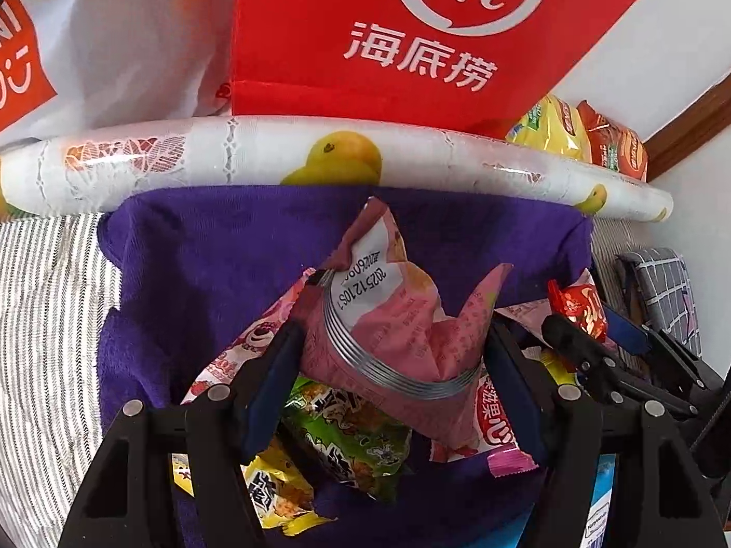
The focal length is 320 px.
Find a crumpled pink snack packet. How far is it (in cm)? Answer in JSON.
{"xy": [399, 327], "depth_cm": 8.6}
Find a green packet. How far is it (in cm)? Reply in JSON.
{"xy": [352, 436], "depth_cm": 11.2}
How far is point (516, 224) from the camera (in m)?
0.234
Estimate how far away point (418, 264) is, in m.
0.206
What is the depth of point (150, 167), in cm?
11.9
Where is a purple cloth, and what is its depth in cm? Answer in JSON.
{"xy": [217, 260], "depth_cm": 15.4}
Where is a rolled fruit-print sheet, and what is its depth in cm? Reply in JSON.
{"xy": [347, 156], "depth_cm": 15.8}
